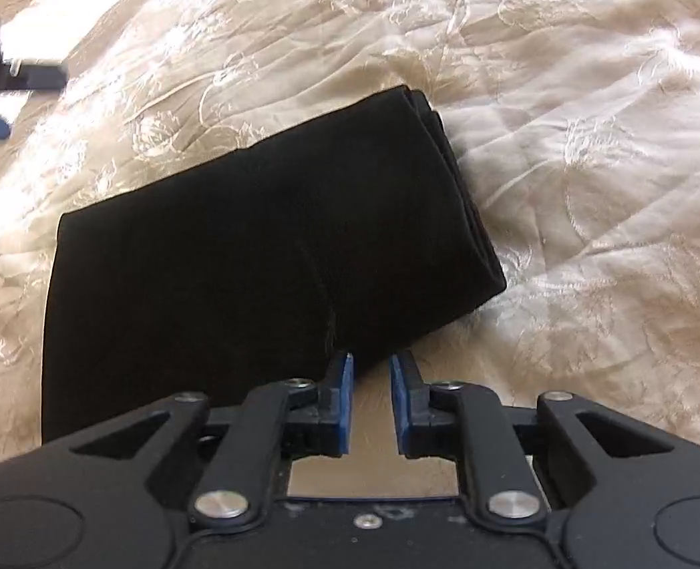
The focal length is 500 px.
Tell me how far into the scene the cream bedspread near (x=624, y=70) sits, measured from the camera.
242 mm.
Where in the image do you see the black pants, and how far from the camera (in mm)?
(x=264, y=257), 271 mm
